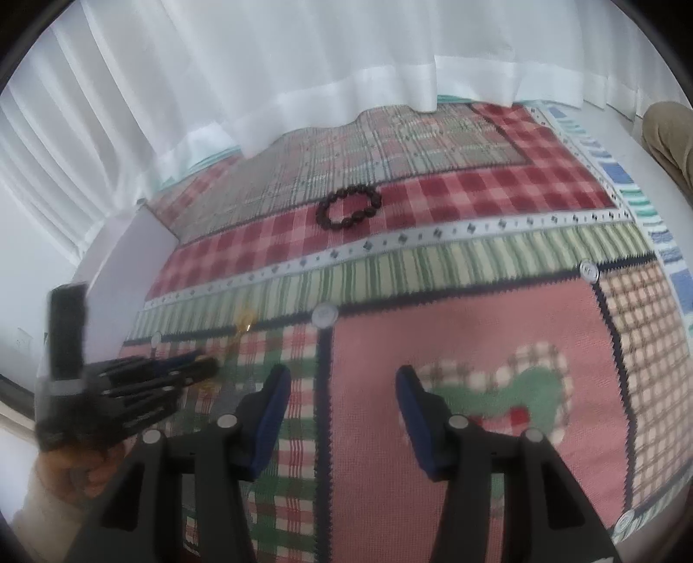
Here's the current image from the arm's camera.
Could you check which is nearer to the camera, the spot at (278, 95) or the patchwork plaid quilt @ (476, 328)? patchwork plaid quilt @ (476, 328)
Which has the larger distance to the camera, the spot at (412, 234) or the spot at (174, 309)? spot at (174, 309)
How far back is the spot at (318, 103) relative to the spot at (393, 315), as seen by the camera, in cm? 17.8
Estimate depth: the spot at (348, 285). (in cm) 23.2
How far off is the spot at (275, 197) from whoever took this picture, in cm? 34.7
